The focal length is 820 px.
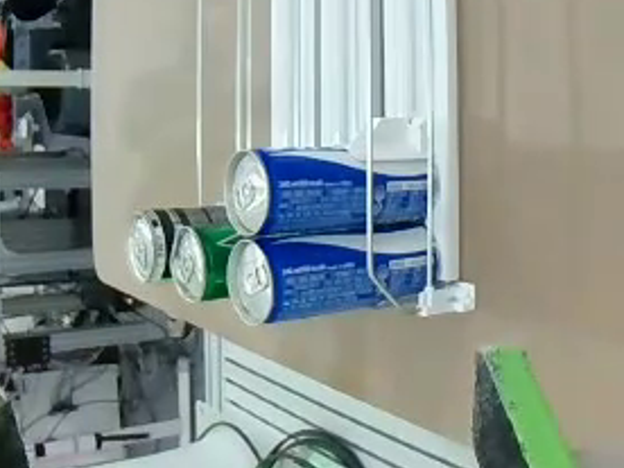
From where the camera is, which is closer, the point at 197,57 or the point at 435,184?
the point at 435,184

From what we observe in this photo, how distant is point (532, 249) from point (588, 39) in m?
0.131

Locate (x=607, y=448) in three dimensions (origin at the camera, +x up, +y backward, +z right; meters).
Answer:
(-0.127, -0.448, 0.171)

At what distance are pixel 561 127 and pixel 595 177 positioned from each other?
1.47 inches

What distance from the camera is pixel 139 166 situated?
3.186ft

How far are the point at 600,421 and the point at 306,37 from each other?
1.243ft

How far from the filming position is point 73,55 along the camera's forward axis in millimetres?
2997

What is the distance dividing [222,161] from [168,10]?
8.22 inches

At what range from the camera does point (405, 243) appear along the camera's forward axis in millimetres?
527

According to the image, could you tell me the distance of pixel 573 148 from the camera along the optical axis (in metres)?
0.456

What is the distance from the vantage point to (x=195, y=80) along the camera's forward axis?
837 millimetres

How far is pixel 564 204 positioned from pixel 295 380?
0.578 meters

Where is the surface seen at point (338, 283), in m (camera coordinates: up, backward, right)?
(-0.030, -0.495, 0.016)

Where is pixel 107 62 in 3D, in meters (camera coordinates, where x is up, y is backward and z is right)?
(0.224, -1.044, -0.270)

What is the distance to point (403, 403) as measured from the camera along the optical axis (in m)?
0.599

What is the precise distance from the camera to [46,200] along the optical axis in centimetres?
311.1

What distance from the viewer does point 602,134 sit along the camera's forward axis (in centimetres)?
43.7

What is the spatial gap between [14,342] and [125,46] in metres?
1.900

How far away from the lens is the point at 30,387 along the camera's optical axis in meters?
3.347
